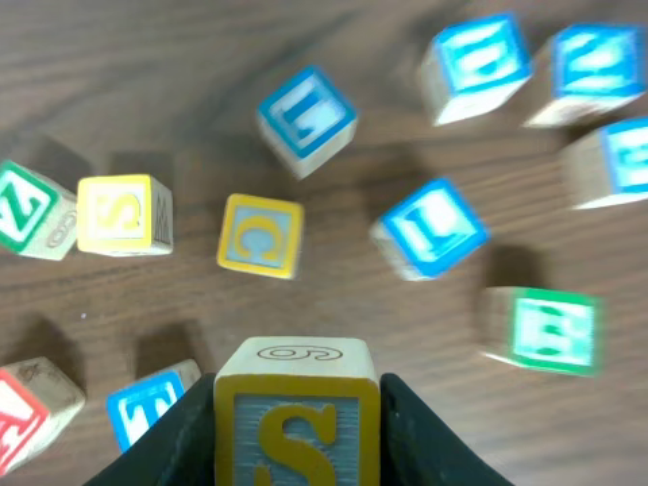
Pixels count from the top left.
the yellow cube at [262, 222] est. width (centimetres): 3.1
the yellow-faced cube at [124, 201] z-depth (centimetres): 17.7
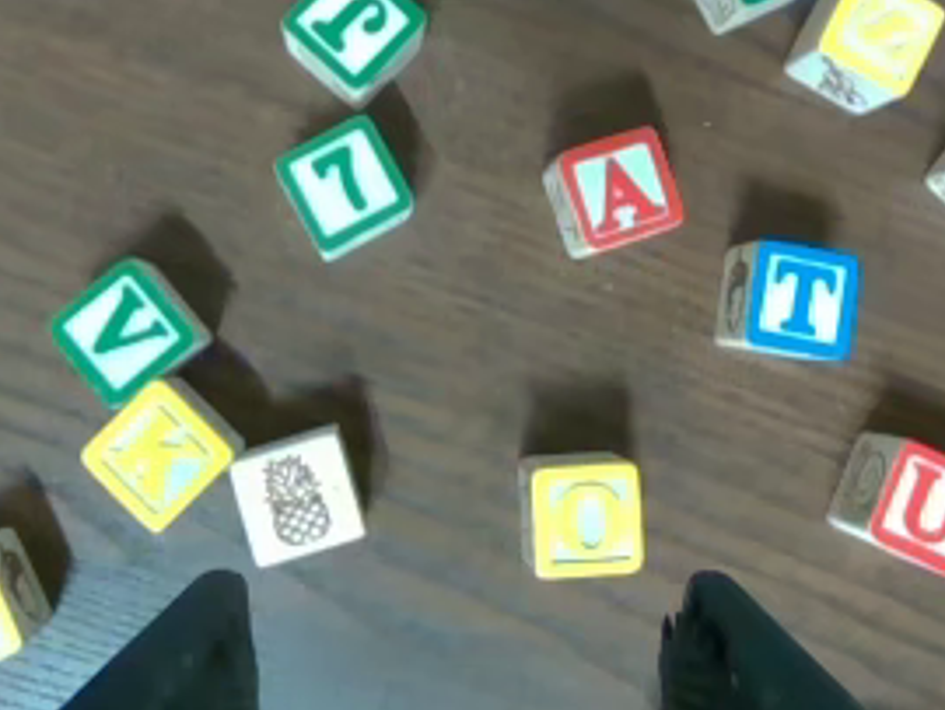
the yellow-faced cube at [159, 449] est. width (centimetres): 3.3
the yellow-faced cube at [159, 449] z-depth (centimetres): 30.5
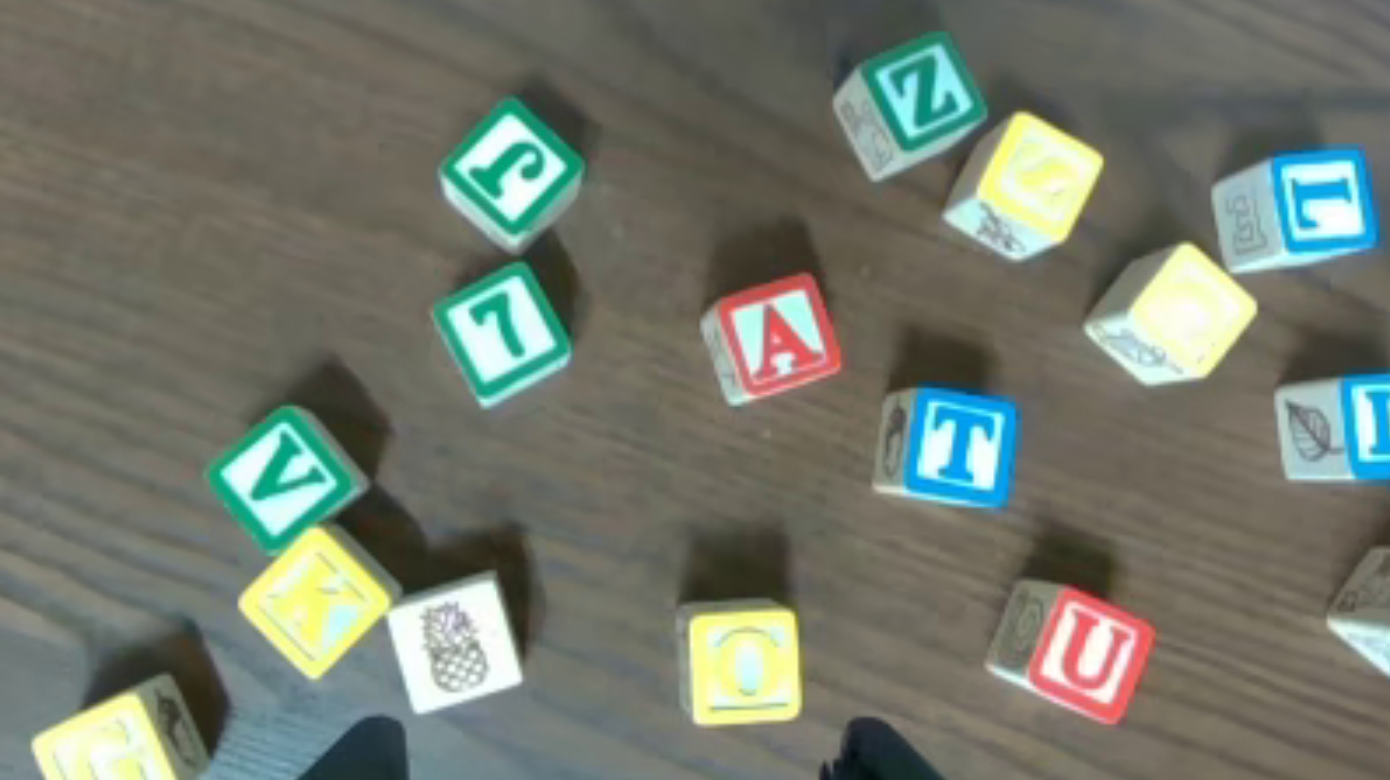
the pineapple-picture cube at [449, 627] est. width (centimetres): 3.0
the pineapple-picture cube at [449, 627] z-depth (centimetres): 30.6
